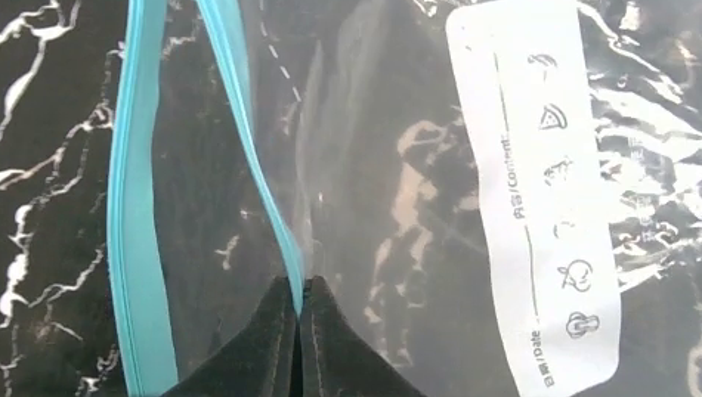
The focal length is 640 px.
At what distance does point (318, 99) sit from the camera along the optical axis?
294mm

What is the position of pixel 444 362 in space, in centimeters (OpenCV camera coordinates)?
(3.9, 6.9, 27.3)

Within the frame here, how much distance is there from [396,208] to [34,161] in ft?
0.565

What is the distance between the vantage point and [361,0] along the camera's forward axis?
0.973ft

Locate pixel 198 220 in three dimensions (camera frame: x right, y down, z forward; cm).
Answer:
(-6.9, 1.0, 28.7)

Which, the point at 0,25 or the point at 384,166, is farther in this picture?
the point at 0,25

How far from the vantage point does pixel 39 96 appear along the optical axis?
0.299 m

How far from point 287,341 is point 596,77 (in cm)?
22.8

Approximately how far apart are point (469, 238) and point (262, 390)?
20.6 cm

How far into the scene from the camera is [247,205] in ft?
0.940

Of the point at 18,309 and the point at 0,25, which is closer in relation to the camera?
the point at 18,309

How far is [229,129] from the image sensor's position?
0.958 feet

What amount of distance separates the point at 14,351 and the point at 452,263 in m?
0.203

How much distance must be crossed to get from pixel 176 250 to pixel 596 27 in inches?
8.28

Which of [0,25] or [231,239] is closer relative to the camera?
[231,239]

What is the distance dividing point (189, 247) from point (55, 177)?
0.074 metres

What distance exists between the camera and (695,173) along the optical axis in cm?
27.8

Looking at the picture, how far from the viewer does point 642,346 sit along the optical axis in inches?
10.60

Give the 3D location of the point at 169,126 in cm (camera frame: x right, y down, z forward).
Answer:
(-8.5, -3.4, 29.3)

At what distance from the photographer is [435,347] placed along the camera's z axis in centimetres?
27.4

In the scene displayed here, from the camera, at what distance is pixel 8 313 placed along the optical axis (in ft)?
0.937
